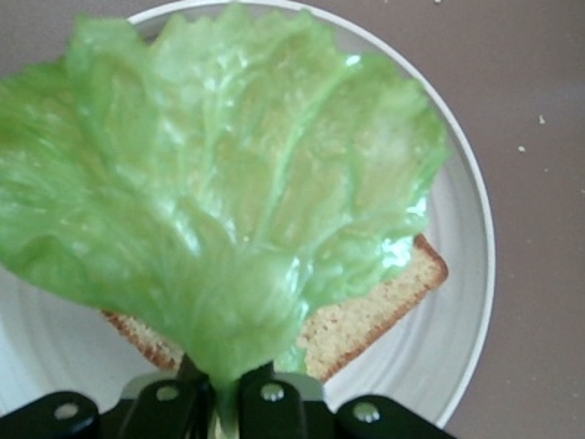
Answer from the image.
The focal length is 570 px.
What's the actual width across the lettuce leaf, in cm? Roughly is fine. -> 10 centimetres
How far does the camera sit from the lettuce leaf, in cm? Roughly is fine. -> 12 centimetres
